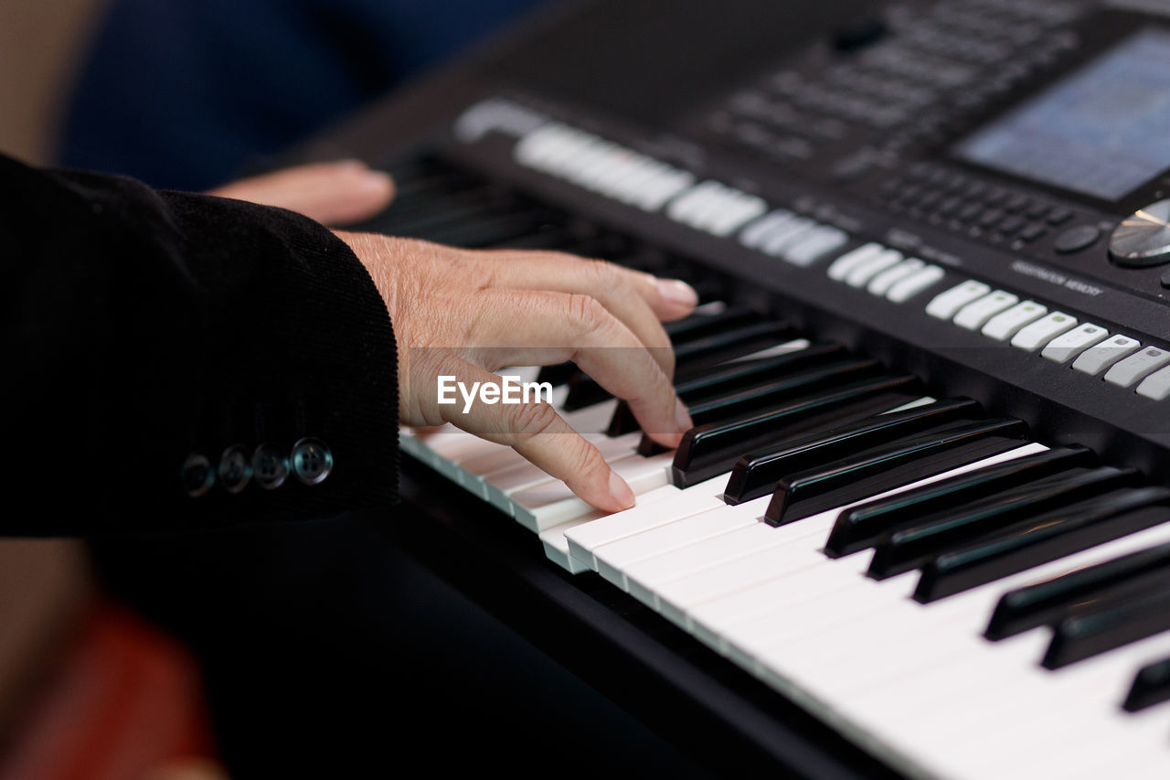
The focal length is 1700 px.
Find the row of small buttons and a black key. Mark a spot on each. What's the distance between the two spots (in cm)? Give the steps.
Row of small buttons: at (258, 467), depth ≈ 48.1 cm
Black key: at (990, 518), depth ≈ 44.5 cm
Gap across the image ≈ 19.9 cm
Depth gap = 48.1 - 44.5 = 3.6 cm
Distance = √(gap across the image² + depth gap²) = √(19.9² + 3.6²) = 20.2 cm
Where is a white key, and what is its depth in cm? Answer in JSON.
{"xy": [646, 516], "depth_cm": 47.7}
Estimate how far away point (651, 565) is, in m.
0.450
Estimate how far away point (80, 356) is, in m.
0.444
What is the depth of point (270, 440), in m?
0.482
